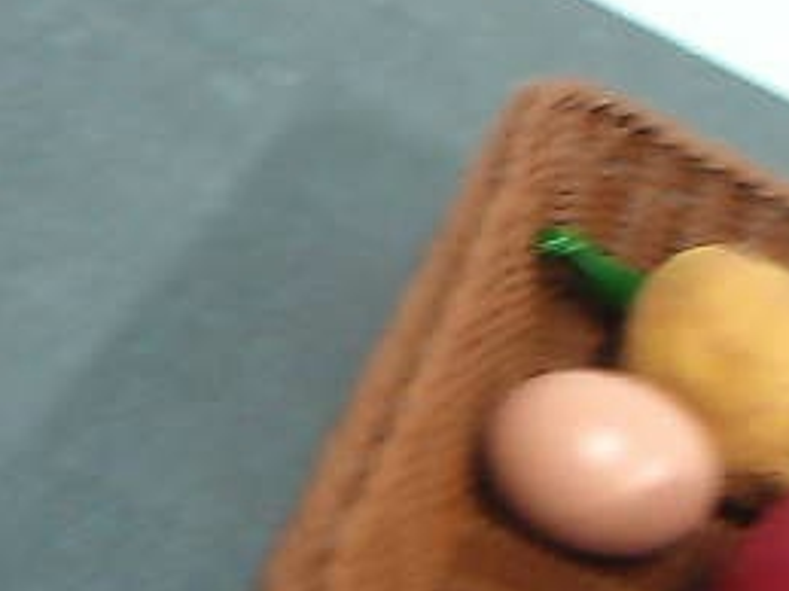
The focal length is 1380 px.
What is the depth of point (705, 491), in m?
0.339
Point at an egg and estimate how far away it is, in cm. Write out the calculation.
Pixel: (601, 461)
Opposite edges: (489, 424), (717, 500)
Size in pixels = sqrt((717 - 489)^2 + (500 - 424)^2) = 240 px
Actual size ≈ 6.0 cm
Distance = focal length * actual size / size in pixels = 1380 * 6.0 / 240 = 34.5 cm
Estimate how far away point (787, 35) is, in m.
0.701
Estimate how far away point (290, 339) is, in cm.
37.8
